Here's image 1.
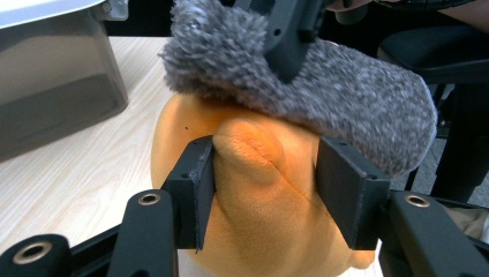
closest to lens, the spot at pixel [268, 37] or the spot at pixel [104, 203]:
The spot at pixel [268, 37].
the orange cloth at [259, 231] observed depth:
9 cm.
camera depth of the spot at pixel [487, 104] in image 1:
31 cm.
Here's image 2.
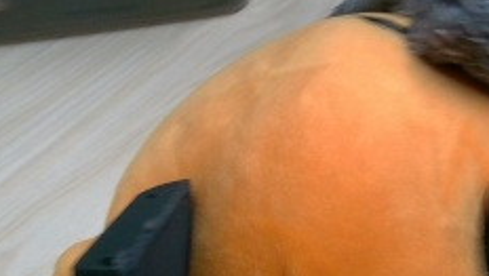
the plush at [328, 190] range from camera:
8 cm.
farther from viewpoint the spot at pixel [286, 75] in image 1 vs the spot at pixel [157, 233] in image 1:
The spot at pixel [286, 75] in image 1.
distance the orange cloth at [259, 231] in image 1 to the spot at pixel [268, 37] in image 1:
7 cm.
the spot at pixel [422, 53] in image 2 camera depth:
11 cm.
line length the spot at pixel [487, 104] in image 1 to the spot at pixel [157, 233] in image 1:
42 cm.
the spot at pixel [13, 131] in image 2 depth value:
24 cm.
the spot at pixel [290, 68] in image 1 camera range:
9 cm.
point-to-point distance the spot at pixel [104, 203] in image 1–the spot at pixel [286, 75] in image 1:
20 cm.
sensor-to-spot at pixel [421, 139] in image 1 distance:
13 cm.
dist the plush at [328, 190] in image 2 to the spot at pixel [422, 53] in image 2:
5 cm.
